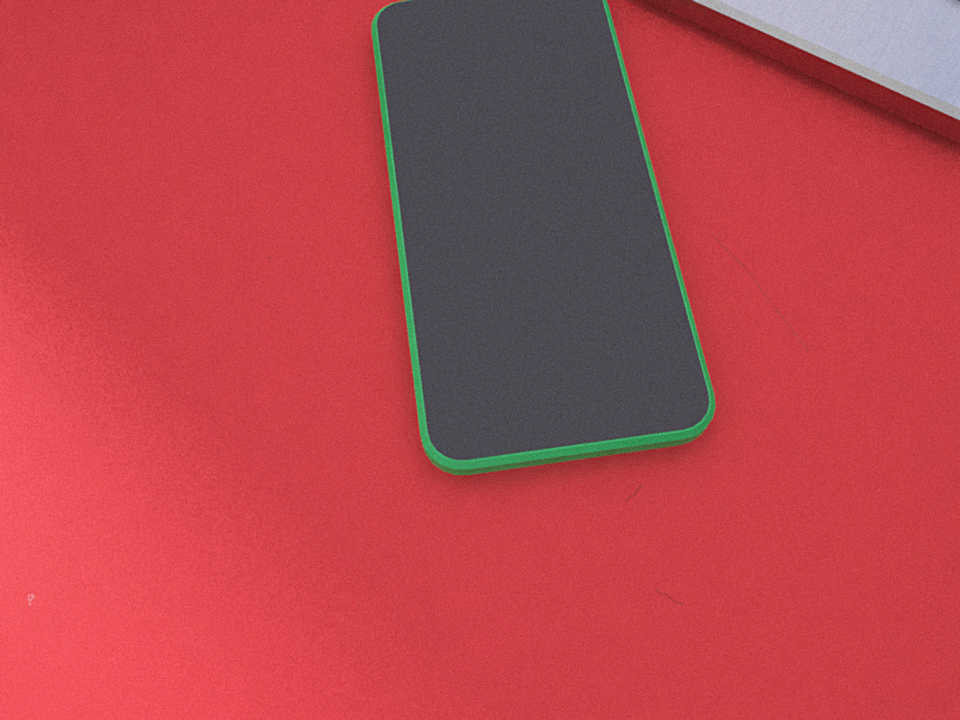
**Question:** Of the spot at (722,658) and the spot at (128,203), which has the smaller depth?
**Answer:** Checking the spot at (722,658) against the spot at (128,203), the one with less depth is the spot at (722,658).

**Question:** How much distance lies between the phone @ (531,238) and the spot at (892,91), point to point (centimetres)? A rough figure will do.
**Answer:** The phone @ (531,238) and the spot at (892,91) sit about 12 cm from each other.

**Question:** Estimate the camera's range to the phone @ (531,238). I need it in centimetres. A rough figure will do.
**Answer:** The z-distance from the camera to the phone @ (531,238) is 24 cm.

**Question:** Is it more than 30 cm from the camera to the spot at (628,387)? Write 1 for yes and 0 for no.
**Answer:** 0

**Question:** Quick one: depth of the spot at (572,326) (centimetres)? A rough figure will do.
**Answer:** By my estimate, the spot at (572,326) is 23 cm from the camera.

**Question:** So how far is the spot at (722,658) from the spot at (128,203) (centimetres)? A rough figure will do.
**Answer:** A straight line from the spot at (722,658) to the spot at (128,203) would be 21 cm long.

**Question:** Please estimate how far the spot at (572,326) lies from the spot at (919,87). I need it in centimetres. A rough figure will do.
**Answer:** The actual distance between the spot at (572,326) and the spot at (919,87) is close to 13 cm.

